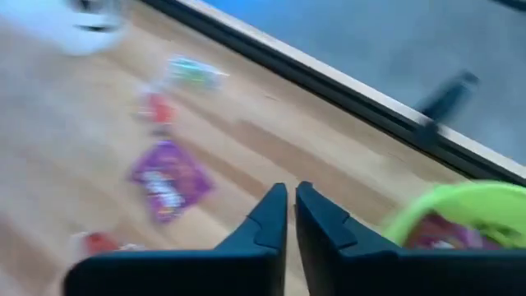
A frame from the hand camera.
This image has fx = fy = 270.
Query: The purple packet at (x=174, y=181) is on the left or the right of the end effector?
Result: Left.
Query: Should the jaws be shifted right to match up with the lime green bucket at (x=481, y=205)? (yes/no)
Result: Yes.
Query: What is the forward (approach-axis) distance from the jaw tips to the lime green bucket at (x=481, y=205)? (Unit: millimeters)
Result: ~66 millimeters.
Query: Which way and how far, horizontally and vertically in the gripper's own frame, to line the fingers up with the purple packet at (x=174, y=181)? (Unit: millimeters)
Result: Left 116 millimeters, then down 88 millimeters.
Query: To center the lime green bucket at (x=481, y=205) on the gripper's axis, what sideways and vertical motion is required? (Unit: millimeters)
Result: Right 141 millimeters, then down 47 millimeters.
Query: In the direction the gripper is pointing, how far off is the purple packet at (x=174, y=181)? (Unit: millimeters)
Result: ~180 millimeters.
